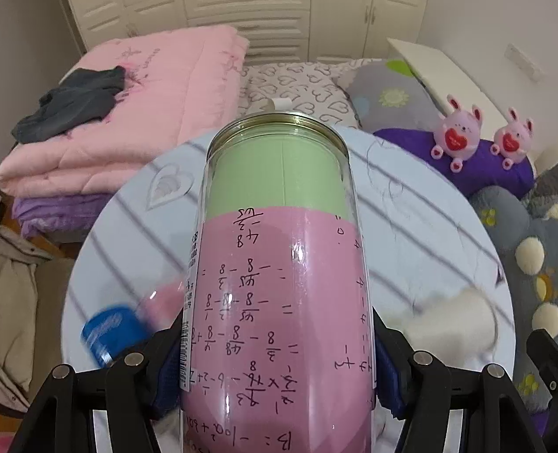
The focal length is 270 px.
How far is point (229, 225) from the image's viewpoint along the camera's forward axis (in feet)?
0.27

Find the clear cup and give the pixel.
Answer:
[277, 297]

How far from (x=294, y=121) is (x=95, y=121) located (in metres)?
0.84

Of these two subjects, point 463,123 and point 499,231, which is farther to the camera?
point 499,231

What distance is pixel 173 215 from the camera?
0.984ft

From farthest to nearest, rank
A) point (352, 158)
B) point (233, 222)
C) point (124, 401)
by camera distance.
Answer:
point (352, 158) → point (233, 222) → point (124, 401)

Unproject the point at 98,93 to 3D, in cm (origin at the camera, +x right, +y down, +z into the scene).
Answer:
(-57.4, -43.2, 64.9)

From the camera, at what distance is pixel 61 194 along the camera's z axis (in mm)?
705

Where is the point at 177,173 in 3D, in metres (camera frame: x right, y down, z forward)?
(-0.131, -0.070, 0.330)

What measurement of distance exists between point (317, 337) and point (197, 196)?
27.7 centimetres

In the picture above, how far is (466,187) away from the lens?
0.59 metres

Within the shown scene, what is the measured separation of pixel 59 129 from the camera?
2.017 ft

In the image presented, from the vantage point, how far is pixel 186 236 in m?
0.29

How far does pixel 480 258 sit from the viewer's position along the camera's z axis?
0.884 ft

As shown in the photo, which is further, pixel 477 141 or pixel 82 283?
pixel 477 141

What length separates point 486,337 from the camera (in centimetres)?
16.7

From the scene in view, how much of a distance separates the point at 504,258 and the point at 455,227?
471 mm

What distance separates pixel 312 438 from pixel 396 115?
40.09 inches
